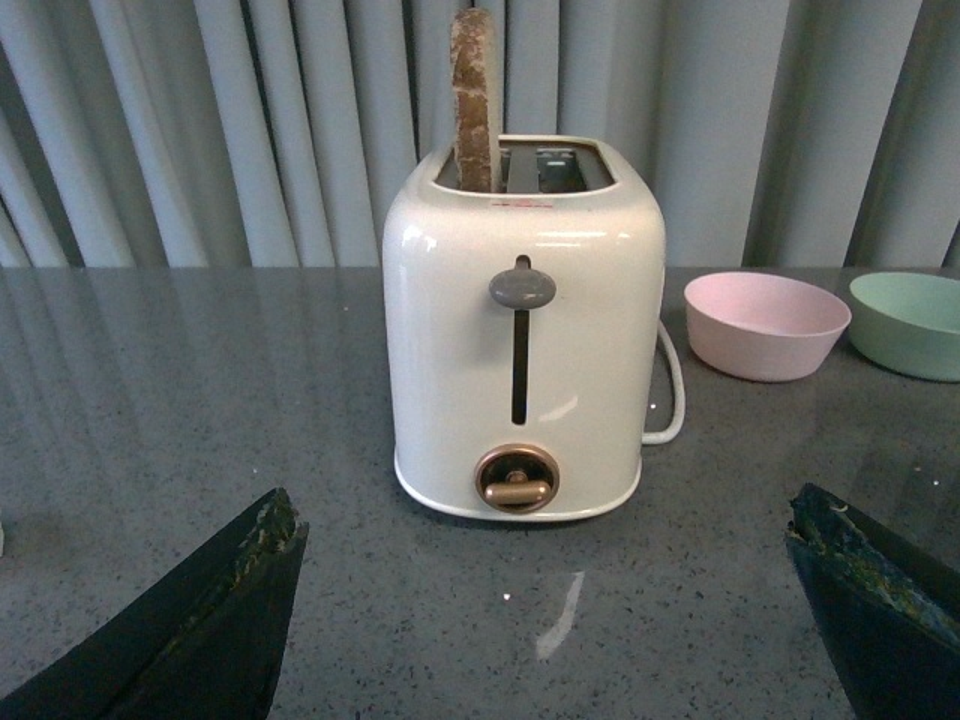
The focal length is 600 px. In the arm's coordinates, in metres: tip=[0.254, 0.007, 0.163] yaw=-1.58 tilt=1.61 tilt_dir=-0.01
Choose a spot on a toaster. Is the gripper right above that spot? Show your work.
Toaster: at (525, 288)
Where the gripper would land: below the image
Offset right in the image ≈ 0.008 m
Offset up in the image ≈ 0.123 m
Image right, in the arm's axes = (cos(yaw), sin(yaw)) = (cos(-1.58), sin(-1.58)) = (-0.009, -1.000)
Image up, in the arm's axes = (-sin(yaw), cos(yaw)) = (1.000, -0.009)
Move = offset right · image right + offset up · image up = 0.008 · (-0.009, -1.000) + 0.123 · (1.000, -0.009) = (0.123, -0.009) m
Goal = tip + move = (0.254, 0.007) + (0.123, -0.009) = (0.377, -0.002) m
Distance to move = √(0.123² + (-0.009)²) = 0.123 m
Lined up (within 0.02 m)? 0.123 ≥ 0.02, so no
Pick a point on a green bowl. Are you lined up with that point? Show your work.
Green bowl: at (905, 326)
Where the gripper would land: below the image
Offset right in the image ≈ 0.292 m
Offset up in the image ≈ 0.302 m
Image right, in the arm's axes = (cos(yaw), sin(yaw)) = (cos(-1.58), sin(-1.58)) = (-0.009, -1.000)
Image up, in the arm's axes = (-sin(yaw), cos(yaw)) = (1.000, -0.009)
Move = offset right · image right + offset up · image up = 0.292 · (-0.009, -1.000) + 0.302 · (1.000, -0.009) = (0.299, -0.295) m
Goal = tip + move = (0.254, 0.007) + (0.299, -0.295) = (0.553, -0.288) m
Distance to move = √(0.299² + (-0.295)²) = 0.420 m
Lined up (within 0.02 m)? 0.420 ≥ 0.02, so no
